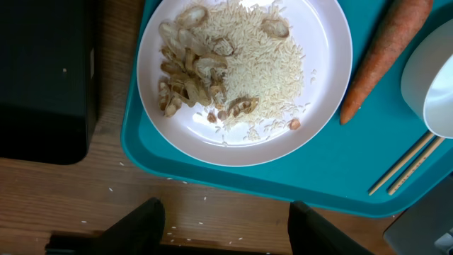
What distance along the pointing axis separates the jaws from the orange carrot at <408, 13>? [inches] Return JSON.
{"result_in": 5.1}
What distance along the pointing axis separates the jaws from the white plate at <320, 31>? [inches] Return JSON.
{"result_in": 5.6}
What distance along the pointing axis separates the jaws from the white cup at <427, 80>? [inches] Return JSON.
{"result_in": 4.6}
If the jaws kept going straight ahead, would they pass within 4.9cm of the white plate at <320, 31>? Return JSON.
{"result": false}
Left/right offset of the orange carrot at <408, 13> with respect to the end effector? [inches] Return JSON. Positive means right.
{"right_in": 5.6}
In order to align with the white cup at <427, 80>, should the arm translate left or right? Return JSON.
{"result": "right"}
